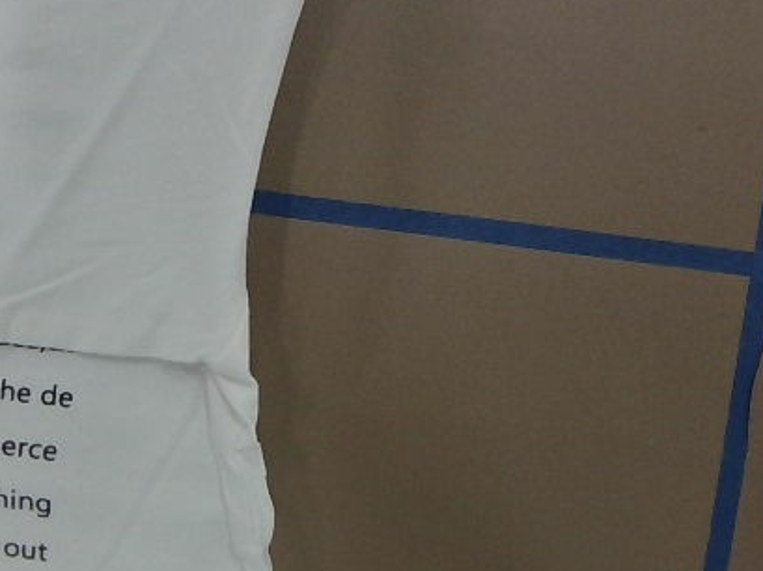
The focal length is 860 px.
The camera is 35.3 cm above the table.
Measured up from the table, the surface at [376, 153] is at 0.0 cm.
